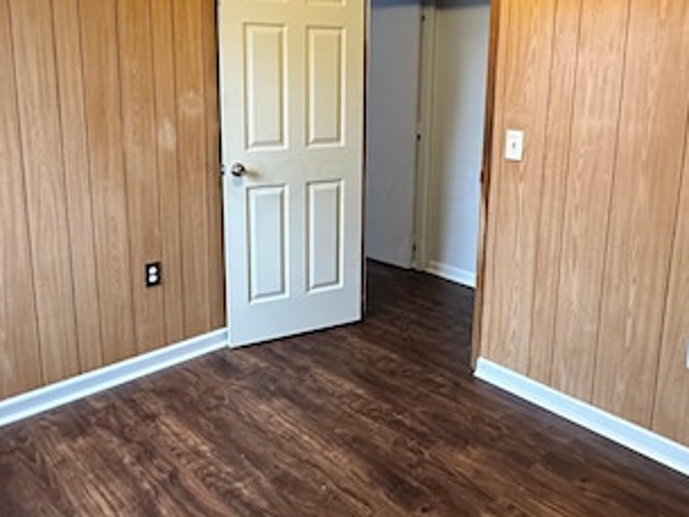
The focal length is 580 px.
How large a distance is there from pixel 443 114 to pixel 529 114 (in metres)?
1.58

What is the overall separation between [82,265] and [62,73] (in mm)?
808

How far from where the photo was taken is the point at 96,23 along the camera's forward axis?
2268 millimetres

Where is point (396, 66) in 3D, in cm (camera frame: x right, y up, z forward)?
(36, 137, 397)

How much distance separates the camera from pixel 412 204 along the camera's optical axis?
13.7ft

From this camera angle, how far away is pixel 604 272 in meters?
2.31

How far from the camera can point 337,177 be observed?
3105 mm

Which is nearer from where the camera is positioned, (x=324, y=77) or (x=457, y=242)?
(x=324, y=77)

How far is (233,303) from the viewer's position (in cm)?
301

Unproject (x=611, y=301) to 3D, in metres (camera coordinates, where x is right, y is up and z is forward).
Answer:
(1.02, -0.14, 2.32)

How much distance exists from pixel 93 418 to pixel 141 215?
862 mm

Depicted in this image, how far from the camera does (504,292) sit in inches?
106

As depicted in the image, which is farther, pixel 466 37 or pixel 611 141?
pixel 466 37

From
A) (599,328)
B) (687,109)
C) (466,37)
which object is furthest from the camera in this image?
(466,37)

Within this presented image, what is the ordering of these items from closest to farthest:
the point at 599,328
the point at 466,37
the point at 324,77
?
the point at 599,328, the point at 324,77, the point at 466,37

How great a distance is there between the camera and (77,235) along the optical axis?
245cm

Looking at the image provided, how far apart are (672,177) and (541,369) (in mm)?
987

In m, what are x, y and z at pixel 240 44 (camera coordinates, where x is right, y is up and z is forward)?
(-0.49, 1.03, 2.64)

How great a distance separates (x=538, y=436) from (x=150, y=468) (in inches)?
58.0

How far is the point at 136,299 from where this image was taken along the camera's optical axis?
272 cm

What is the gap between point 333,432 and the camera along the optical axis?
2.41 m

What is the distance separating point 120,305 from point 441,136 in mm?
2375
